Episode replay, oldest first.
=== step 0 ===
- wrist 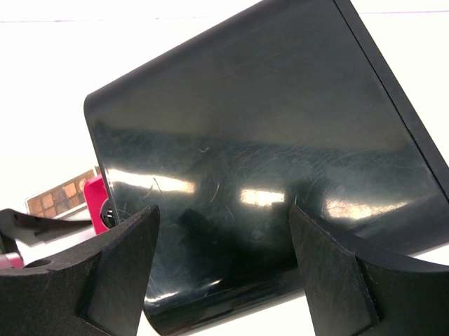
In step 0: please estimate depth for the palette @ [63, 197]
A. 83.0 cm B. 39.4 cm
B. 39.4 cm
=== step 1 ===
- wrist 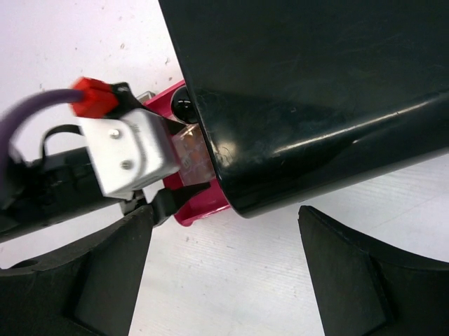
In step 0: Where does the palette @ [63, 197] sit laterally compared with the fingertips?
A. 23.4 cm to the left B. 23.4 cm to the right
A. 23.4 cm to the left
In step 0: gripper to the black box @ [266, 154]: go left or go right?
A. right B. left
A. right
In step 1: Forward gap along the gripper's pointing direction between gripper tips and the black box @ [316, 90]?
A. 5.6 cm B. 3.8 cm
A. 5.6 cm
